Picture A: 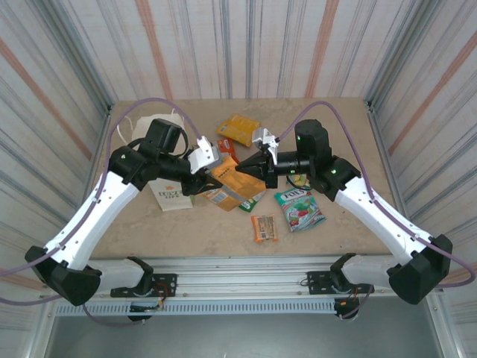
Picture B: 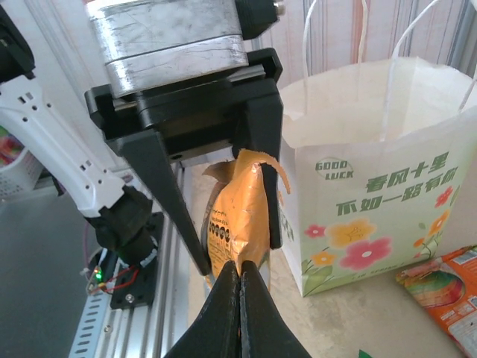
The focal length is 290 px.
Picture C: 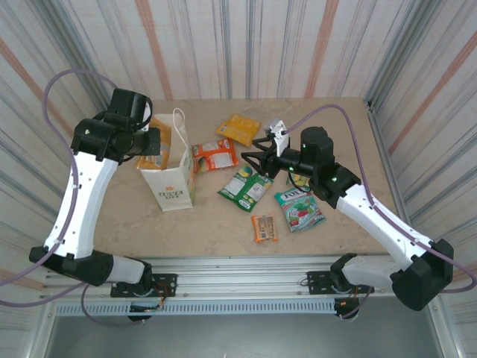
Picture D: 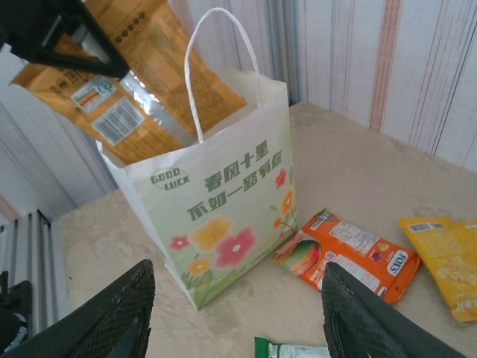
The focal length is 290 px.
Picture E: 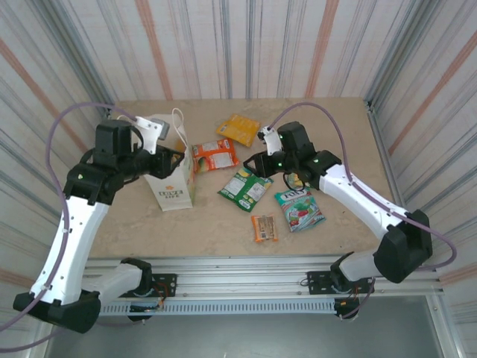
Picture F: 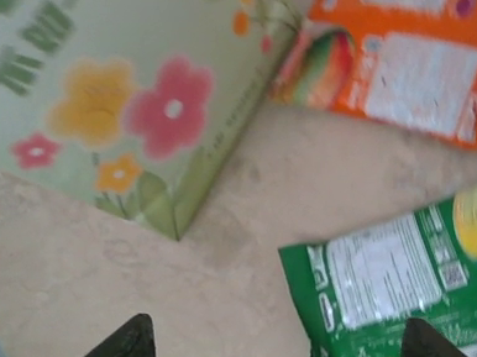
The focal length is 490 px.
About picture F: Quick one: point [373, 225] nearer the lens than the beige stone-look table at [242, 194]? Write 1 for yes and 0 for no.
1
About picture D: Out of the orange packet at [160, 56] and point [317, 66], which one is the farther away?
Point [317, 66] is the more distant one.
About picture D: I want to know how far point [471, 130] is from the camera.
Approximately 49.9 cm.
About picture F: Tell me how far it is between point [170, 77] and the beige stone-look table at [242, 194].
Somewhere around 11.6 cm.
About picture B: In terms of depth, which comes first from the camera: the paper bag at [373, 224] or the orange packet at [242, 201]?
It's the orange packet.
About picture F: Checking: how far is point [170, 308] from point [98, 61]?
Estimated: 19.5 cm.
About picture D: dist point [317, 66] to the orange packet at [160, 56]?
About 57.2 cm apart.
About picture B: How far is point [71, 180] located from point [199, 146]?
Straight line: 28.1 cm.
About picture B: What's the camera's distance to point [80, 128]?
I'd estimate 70.2 cm.
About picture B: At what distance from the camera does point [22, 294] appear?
About 52.6 cm.
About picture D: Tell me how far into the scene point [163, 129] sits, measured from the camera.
Maybe 30.3 cm.
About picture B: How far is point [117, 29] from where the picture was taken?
That's 11.3 cm.
